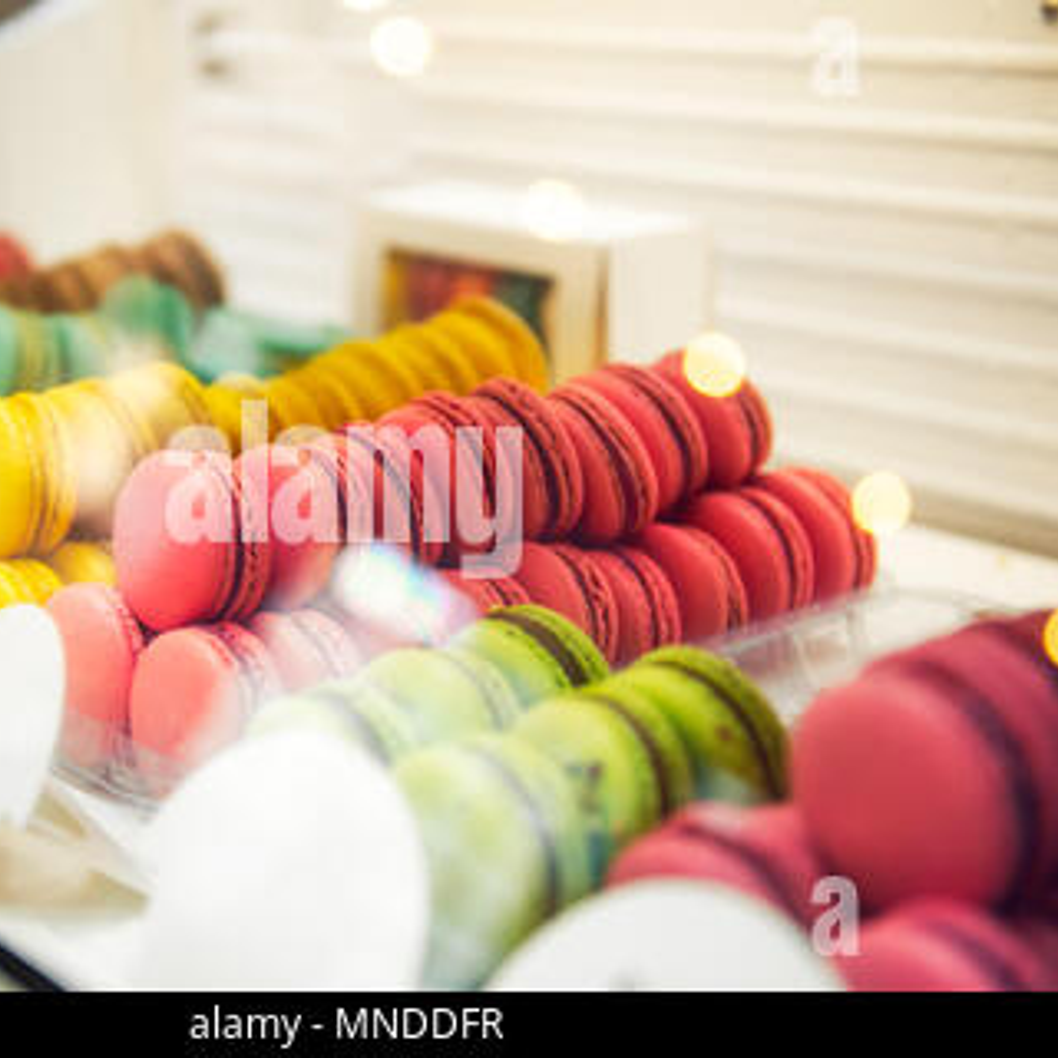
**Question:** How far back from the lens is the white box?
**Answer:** 739 mm

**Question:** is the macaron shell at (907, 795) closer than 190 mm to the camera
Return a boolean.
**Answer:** False

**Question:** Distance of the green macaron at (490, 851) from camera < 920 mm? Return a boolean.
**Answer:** True

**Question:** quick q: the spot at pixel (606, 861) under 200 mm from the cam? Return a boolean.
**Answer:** False

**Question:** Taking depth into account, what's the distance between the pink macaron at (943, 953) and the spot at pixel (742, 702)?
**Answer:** 80 mm

